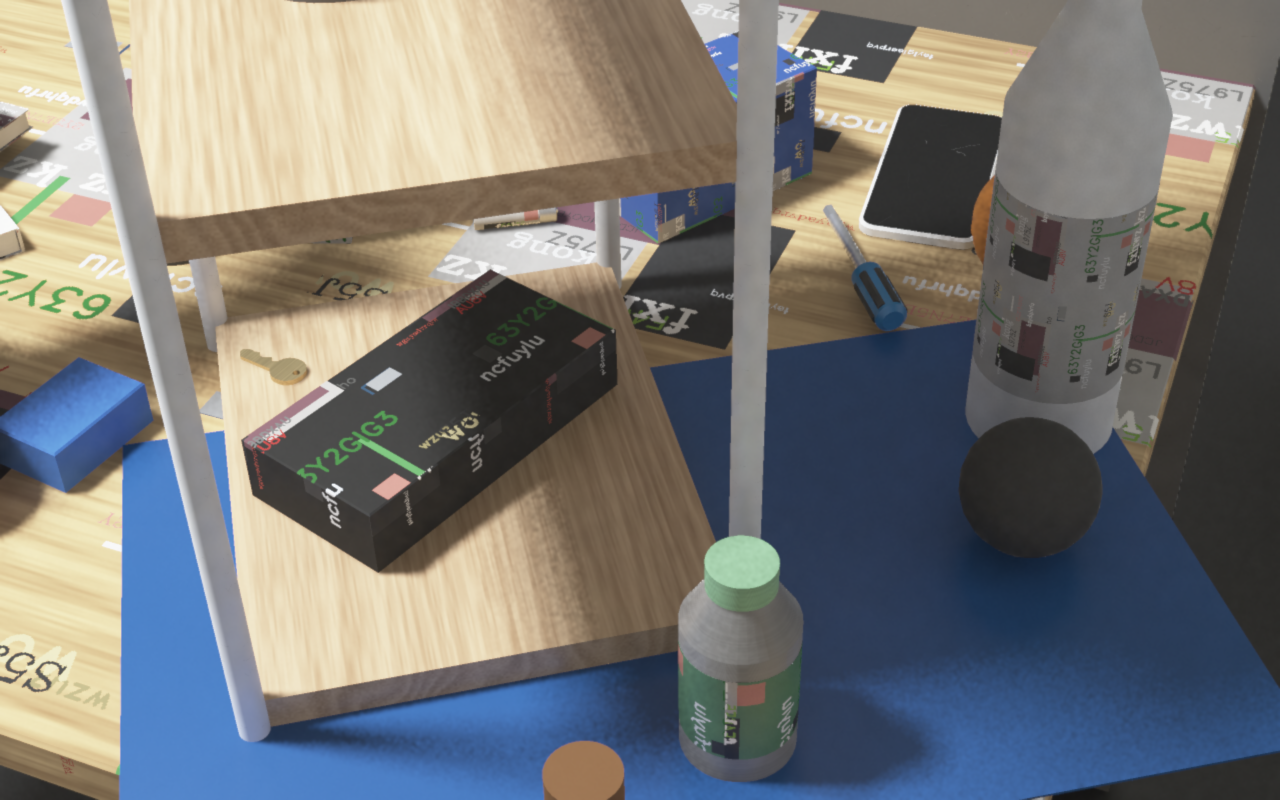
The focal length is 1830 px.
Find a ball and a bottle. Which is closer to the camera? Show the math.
Ball: at (1030, 487), depth ~ 83.5 cm
Bottle: at (739, 664), depth ~ 73.1 cm
Compare the depths: 73.1 < 83.5
Answer: bottle
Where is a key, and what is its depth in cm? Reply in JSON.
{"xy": [279, 368], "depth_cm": 96.8}
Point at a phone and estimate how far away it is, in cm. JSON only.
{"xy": [931, 176], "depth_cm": 112.4}
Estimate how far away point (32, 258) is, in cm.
108.8
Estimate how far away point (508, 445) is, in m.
0.897
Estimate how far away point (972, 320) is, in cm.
102.3
